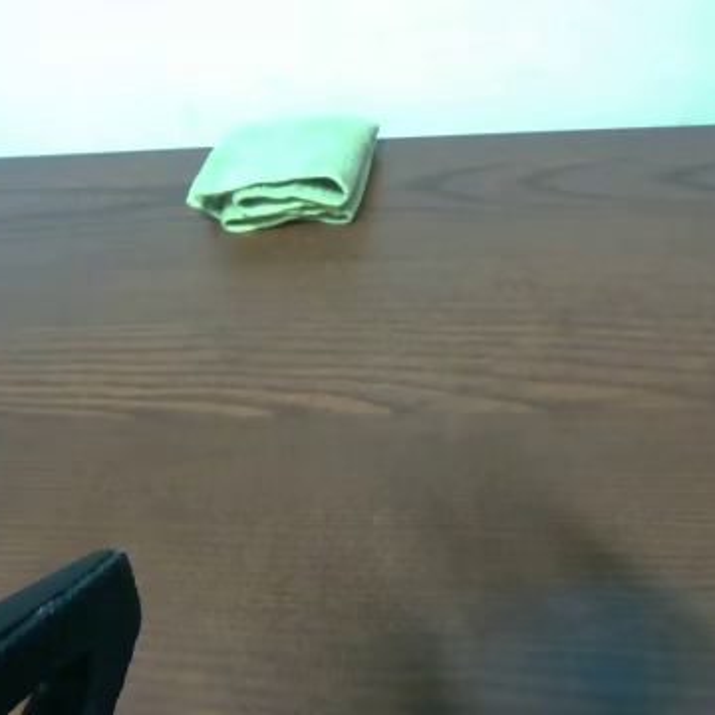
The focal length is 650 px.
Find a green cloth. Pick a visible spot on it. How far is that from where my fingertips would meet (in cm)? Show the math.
Where the fingertips would meet: at (419, 587), depth ~ 9.5 cm
Green cloth: at (283, 175), depth ~ 45.2 cm
Ahead = object depth - fingertip depth = 45.2 - 9.5 = 35.7 cm
Right of the fingertips ~ -9.9 cm
Down from the fingertips ~ -16.2 cm
Distance = sqrt(ahead**2 + right**2 + down**2) = sqrt(35.7**2 + (-9.9)**2 + (-16.2)**2) = 40.4 cm
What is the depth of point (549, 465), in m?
0.297
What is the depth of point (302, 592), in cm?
25.7
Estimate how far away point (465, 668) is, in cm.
23.1
